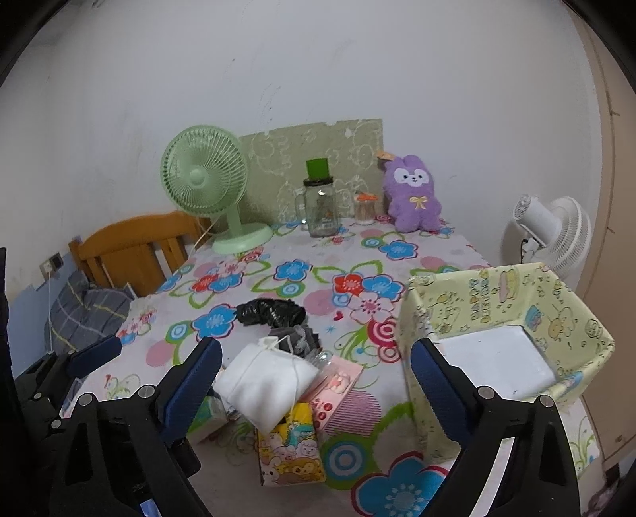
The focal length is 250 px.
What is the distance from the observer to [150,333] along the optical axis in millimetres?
349

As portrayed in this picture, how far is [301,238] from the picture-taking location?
60.3 cm

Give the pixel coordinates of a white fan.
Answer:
(553,231)

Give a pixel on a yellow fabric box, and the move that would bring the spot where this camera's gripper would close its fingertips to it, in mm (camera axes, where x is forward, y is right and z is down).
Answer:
(505,318), offset (107, 237, 21)

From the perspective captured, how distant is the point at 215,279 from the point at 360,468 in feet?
1.44

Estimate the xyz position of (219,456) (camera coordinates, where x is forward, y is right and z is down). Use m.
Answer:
(0.175, -0.094, 0.179)

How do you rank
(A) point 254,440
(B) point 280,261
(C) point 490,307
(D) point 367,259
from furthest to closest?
(B) point 280,261 → (D) point 367,259 → (C) point 490,307 → (A) point 254,440

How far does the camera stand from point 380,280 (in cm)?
40.1

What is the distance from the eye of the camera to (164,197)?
703 mm

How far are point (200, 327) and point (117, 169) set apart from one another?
0.81m

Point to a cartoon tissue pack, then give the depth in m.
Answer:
(290, 453), 0.152 m

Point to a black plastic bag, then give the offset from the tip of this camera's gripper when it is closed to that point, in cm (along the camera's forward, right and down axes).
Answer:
(270,312), offset (18.8, -6.1, 1.6)

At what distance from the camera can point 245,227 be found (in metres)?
0.67

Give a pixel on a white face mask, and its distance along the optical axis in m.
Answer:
[266,384], 0.178 m

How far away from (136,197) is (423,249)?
95.1cm

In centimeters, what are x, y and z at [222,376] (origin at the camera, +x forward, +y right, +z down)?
(21.0, -9.1, 10.1)

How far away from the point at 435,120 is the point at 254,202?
1.942 feet

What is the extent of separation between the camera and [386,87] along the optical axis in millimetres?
502

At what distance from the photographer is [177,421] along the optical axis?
6.4 cm

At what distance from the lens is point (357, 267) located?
449 millimetres

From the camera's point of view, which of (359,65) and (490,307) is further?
(359,65)

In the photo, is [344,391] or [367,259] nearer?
[344,391]

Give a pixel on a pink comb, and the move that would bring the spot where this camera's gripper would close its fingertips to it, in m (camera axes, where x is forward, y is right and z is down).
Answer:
[334, 391], offset (0.095, 0.018, 0.082)
